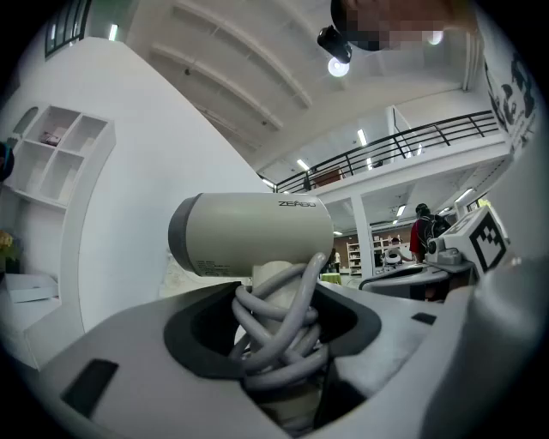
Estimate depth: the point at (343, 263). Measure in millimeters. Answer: 6905
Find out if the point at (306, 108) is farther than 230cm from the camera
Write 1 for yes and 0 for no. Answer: 1
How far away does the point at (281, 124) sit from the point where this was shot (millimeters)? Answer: 4461
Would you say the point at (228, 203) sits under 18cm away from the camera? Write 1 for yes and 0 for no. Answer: 1
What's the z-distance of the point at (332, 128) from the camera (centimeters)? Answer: 364.3
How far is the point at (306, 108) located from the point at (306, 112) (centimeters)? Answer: 19.5
